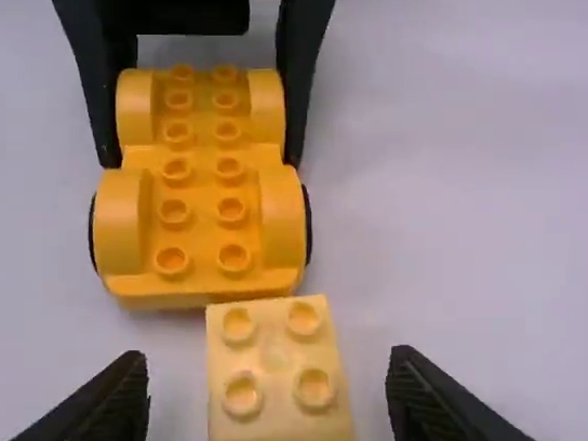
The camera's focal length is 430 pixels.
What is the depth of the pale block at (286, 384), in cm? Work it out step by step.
Real size ≈ 3.1 cm
Edge pixels: (208, 388), (346, 382)
Size in pixels = √((346 − 208)² + (388 − 382)²) = 138 px
Depth = focal length × real size ÷ size in pixels = 430 × 3.1 ÷ 138 = 9.7 cm
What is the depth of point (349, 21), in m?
0.232
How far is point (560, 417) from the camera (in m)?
0.115
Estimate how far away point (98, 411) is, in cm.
6.8
